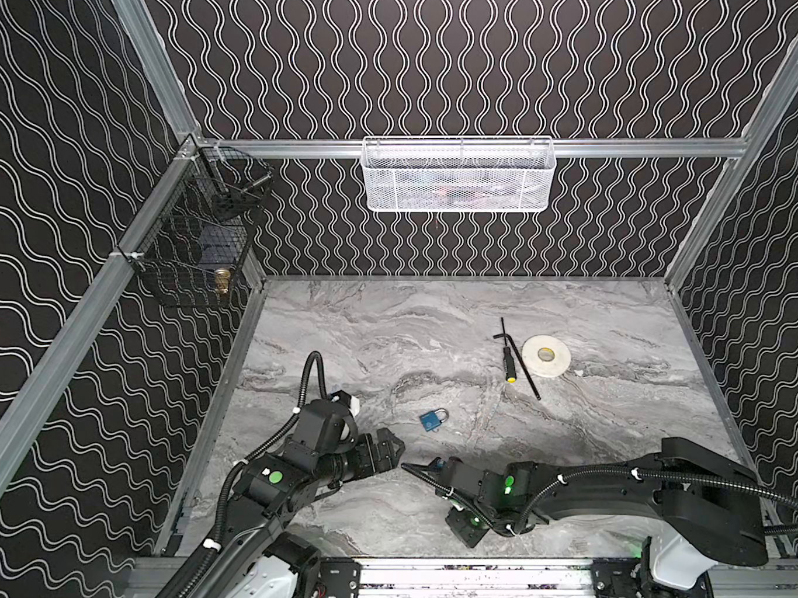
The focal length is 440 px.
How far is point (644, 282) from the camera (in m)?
1.221
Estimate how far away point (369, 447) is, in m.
0.686
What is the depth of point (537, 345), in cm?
108.3
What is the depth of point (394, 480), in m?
0.874
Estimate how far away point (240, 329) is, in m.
1.174
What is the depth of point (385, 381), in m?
1.022
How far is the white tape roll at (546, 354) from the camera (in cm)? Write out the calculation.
Real size ≈ 11.9 cm
Endpoints: (528, 337), (563, 372)
Size in the image = √((563 - 528)² + (372 - 337)²) = 49 px
Depth = focal length · real size / size in the image = 440 · 11.9 / 49 = 106.9 cm
